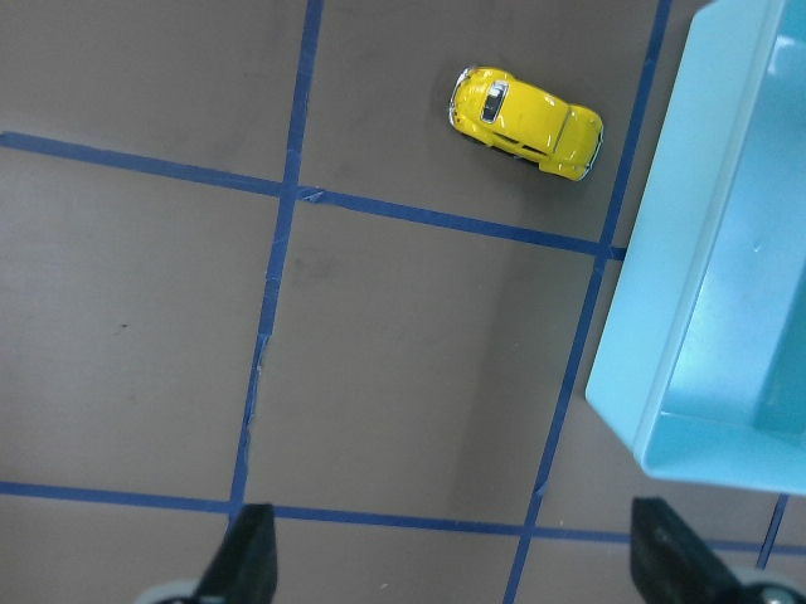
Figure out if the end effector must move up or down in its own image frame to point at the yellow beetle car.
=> up
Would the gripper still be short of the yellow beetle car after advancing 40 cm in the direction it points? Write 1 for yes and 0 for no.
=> 0
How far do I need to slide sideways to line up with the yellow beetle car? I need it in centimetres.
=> right by 4.7 cm
